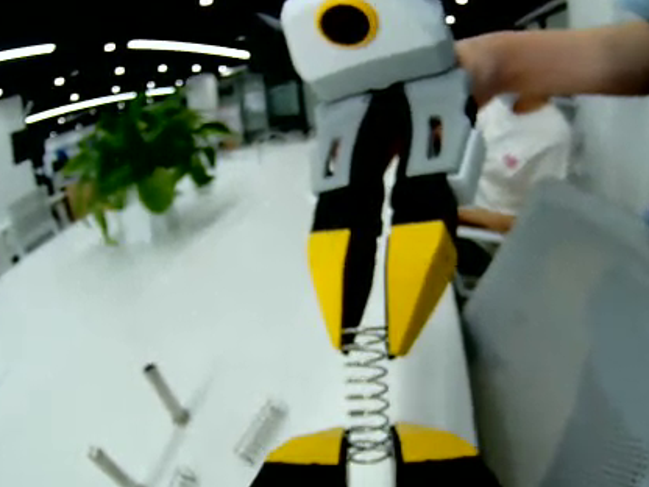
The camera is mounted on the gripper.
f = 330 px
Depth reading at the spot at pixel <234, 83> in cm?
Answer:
About 513 centimetres
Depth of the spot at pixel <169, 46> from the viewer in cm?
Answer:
About 418 centimetres
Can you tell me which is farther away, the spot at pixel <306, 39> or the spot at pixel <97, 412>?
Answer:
The spot at pixel <97, 412>
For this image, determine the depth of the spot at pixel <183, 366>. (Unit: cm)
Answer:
About 28 centimetres
